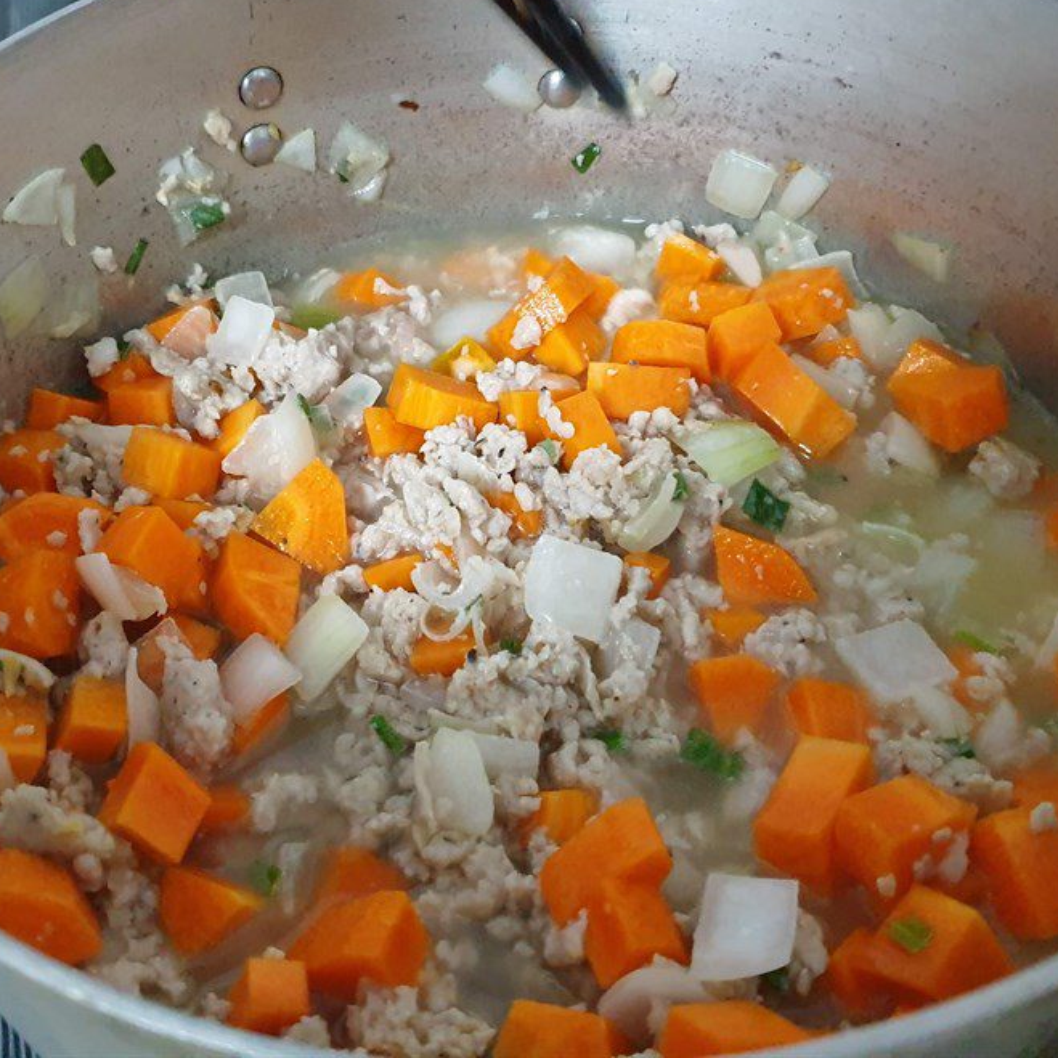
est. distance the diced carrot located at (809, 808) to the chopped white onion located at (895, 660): 0.04 m.
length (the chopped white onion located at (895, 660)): 0.02 m.
